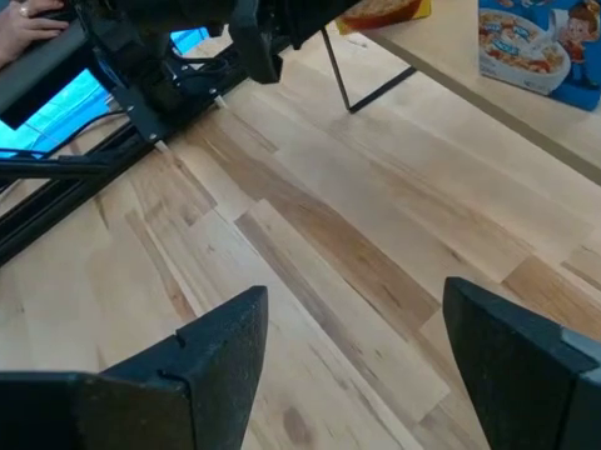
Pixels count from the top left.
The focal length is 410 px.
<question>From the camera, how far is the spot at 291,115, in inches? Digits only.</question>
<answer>21.2</answer>
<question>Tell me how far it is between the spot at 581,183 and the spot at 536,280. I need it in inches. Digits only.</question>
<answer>4.1</answer>
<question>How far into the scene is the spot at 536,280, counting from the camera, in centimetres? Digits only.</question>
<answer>31.6</answer>
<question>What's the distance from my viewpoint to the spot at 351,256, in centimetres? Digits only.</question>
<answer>38.8</answer>
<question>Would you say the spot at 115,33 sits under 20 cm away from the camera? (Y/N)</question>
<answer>N</answer>
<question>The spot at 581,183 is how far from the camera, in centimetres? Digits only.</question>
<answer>34.6</answer>
